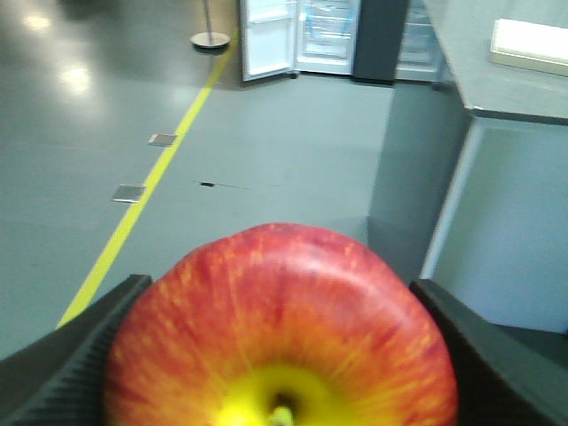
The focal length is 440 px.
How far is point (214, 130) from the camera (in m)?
2.390
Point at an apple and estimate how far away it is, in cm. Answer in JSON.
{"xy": [279, 328], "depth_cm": 8.1}
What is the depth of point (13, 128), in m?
2.351
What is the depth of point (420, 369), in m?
0.083
